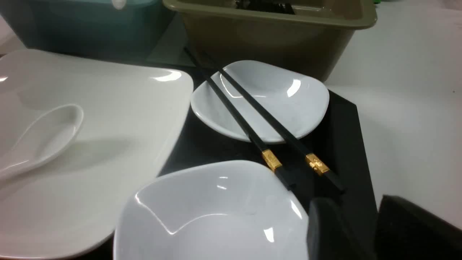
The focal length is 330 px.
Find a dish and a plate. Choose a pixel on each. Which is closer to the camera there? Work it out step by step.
Dish: at (292, 95), depth: about 34.0 cm
Plate: at (217, 210), depth: about 25.0 cm
Depths: 25.0 < 34.0
Answer: plate
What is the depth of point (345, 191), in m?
0.235
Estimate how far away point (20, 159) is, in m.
0.288
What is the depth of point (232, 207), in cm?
24.9
